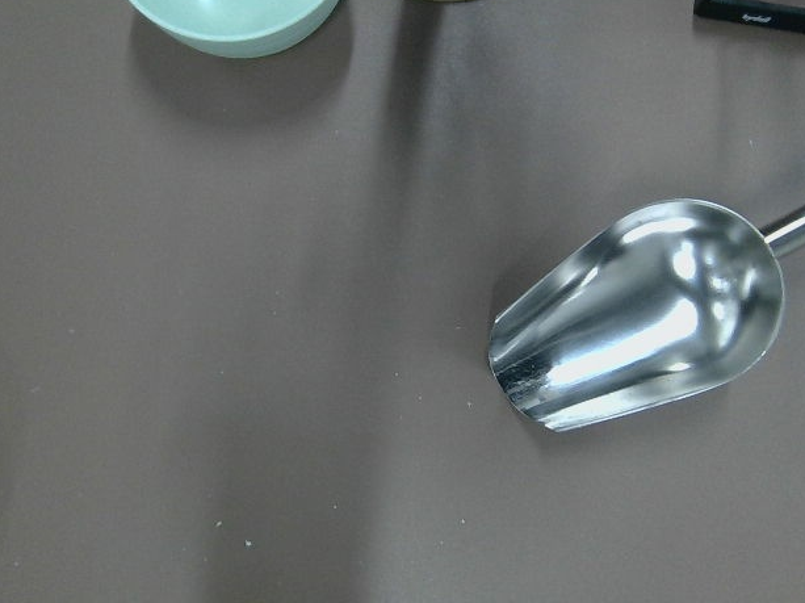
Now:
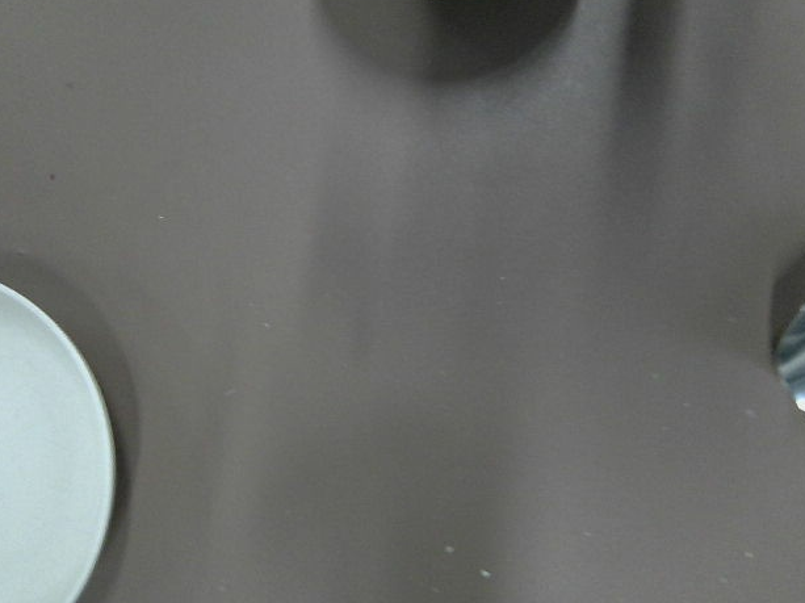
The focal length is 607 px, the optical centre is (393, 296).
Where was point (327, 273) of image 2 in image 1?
[128, 286]
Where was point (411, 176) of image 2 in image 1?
[205, 206]
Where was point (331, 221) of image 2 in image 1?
[134, 241]
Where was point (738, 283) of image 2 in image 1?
[463, 299]
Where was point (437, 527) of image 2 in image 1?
[213, 505]
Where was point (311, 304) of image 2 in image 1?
[113, 312]
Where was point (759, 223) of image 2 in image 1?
[480, 252]
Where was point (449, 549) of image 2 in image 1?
[219, 524]
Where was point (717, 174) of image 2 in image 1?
[450, 212]
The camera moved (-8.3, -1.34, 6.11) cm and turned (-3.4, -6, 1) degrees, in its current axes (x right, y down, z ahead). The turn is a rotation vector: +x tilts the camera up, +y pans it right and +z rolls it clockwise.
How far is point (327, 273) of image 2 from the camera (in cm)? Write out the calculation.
Same point in image 1: (128, 286)
Lens distortion: small
With the camera's turn undone = (128, 286) rotated by (3.4, 6, -1) degrees = (200, 255)
Disparity in x = 200 − 327 = -127 px
Pixels from centre = 200 − 393 = -193 px
Depth = (focal length × move right − pixels from centre × move ahead) / disparity = (607 × (-8.3) − (-193) × 6.11) / (-127) = (-5038.1 − (-1179.23)) / (-127) = -3858.87 / (-127) = 30.4 cm
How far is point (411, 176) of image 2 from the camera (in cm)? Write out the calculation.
Same point in image 1: (205, 206)
Lens distortion: small
With the camera's turn undone = (205, 206) rotated by (3.4, 6, -1) degrees = (269, 174)
Disparity in x = 269 − 411 = -142 px
Pixels from centre = 269 − 393 = -124 px
Depth = (focal length × move right − pixels from centre × move ahead) / disparity = (607 × (-8.3) − (-124) × 6.11) / (-142) = (-5038.1 − (-757.64)) / (-142) = -4280.46 / (-142) = 30.1 cm
